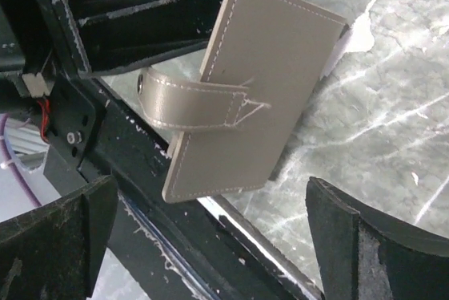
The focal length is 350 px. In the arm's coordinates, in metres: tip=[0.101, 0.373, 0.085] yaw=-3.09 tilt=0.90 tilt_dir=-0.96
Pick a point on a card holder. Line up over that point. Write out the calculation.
Card holder: pixel (231, 111)
Spot straight below the gripper: (275, 161)
Offset right in the image ≈ 0.000 m
Offset up in the image ≈ 0.031 m
Image right, in the arm's axes = (cos(yaw), sin(yaw)) = (cos(-3.09), sin(-3.09)) = (-0.999, -0.052)
Image up, in the arm's axes = (-sin(yaw), cos(yaw)) = (0.052, -0.999)
Move = offset right × image right + offset up × image up = 0.000 × (-0.999, -0.052) + 0.031 × (0.052, -0.999) = (0.002, -0.031) m
Target = tip + move = (0.101, 0.373) + (0.002, -0.031) = (0.103, 0.342) m
Distance to move = √(0.002² + (-0.031)²) = 0.031 m
Lined up to begin with (within 0.02 m)? 0.031 ≥ 0.02, so no
